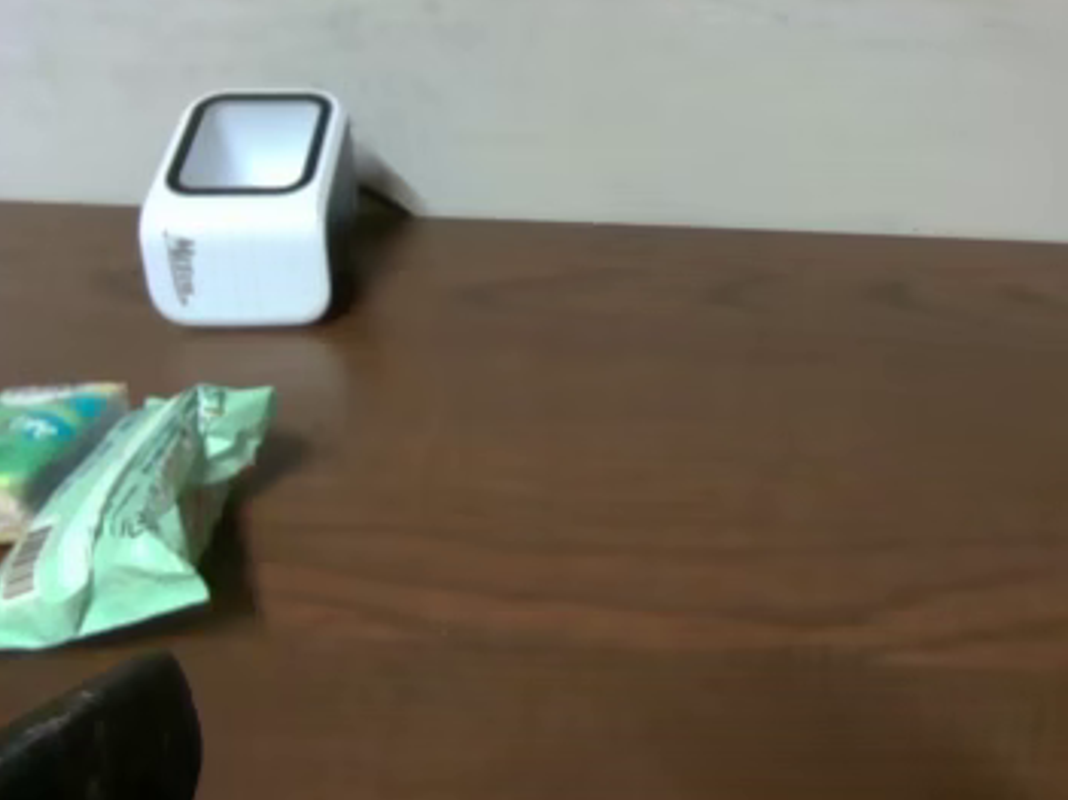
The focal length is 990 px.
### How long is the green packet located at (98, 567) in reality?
104 millimetres

